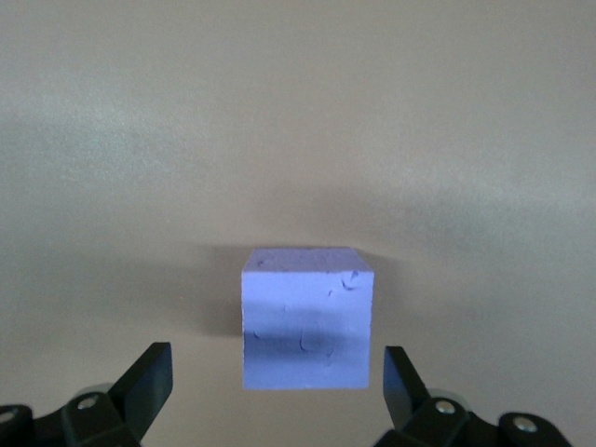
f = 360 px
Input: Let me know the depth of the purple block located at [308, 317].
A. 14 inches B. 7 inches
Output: B.
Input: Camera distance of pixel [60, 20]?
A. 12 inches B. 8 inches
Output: B.
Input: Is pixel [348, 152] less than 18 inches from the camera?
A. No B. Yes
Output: B.
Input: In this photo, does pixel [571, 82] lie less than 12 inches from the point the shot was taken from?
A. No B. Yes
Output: B.
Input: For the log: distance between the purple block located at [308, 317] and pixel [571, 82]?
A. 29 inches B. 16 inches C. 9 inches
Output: C.
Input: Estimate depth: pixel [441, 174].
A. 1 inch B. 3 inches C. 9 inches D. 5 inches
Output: C.
